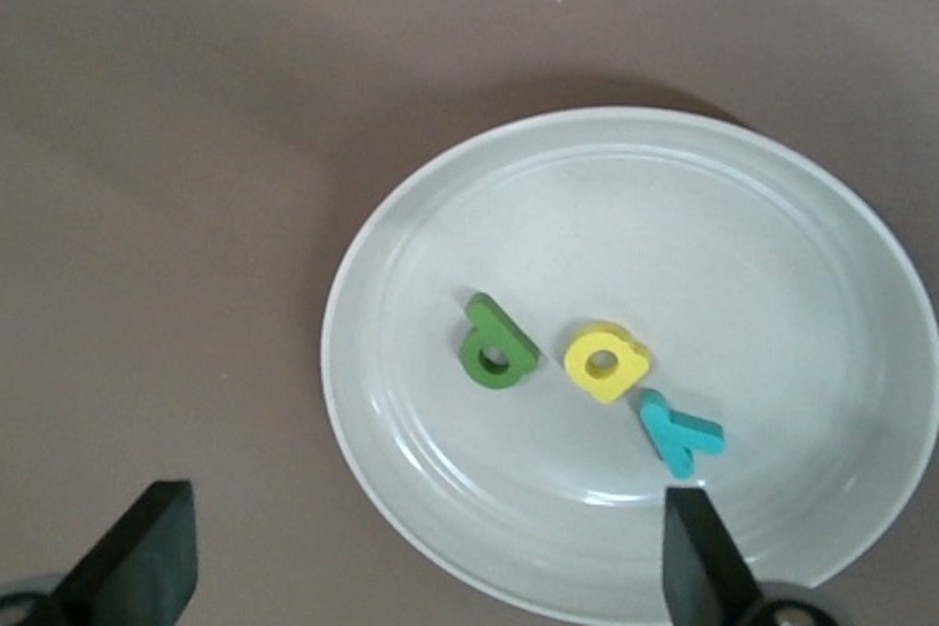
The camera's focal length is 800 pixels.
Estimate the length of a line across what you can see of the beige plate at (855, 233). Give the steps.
Physical size: about 19.6 cm
Edge pixels: (341, 446), (922, 281)
Apparent size = sqrt((922 - 341)^2 + (446 - 281)^2) = 604 px
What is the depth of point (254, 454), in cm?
32.8
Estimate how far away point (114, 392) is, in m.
0.33
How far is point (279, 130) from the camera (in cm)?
27.4
